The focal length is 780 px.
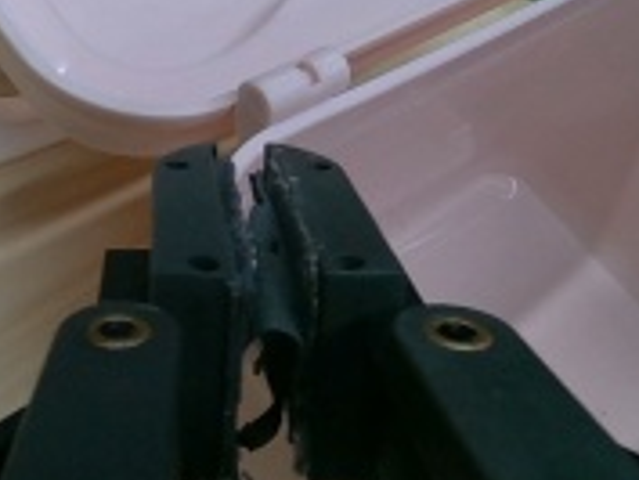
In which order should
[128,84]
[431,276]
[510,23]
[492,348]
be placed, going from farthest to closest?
[431,276] > [510,23] > [128,84] > [492,348]

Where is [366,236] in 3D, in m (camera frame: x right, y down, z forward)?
(0.005, -0.001, 0.087)

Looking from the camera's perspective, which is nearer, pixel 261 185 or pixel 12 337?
pixel 261 185

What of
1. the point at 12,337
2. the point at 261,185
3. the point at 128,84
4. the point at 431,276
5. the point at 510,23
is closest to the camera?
the point at 261,185

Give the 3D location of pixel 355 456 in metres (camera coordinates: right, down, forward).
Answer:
(0.003, 0.022, 0.086)

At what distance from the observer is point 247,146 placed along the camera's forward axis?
10.8cm

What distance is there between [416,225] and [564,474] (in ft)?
0.779

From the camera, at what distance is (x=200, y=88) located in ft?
0.446

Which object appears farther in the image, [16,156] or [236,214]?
[16,156]

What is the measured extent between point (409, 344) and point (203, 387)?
22 mm

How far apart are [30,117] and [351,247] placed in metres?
0.170

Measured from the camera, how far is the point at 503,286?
30.2 cm

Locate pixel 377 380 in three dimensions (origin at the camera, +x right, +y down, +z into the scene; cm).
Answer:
(0.5, 1.4, 8.0)

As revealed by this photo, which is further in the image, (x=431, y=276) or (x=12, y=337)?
(x=431, y=276)

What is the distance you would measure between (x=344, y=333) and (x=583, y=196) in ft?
0.835

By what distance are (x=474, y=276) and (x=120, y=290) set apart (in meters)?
0.226

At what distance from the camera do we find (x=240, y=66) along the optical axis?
146mm

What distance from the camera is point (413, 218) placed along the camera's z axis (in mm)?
295

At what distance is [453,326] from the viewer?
77mm

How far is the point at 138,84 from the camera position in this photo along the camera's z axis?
134 millimetres

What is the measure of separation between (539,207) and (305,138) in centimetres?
21.2

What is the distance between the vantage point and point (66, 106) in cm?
12.9

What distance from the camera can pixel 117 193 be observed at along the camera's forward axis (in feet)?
0.845
